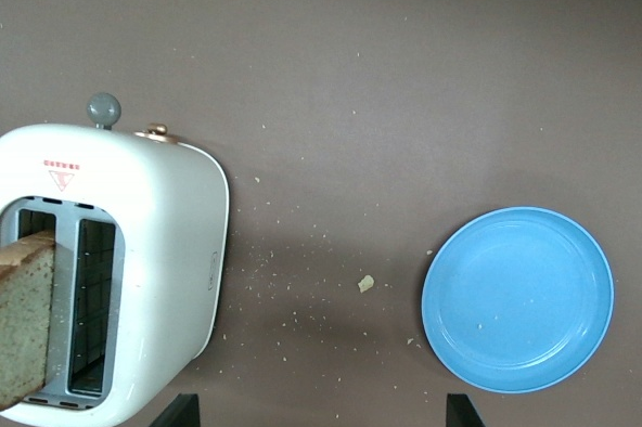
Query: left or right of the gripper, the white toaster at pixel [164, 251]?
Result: left
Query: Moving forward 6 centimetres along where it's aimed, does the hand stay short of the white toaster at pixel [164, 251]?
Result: Yep
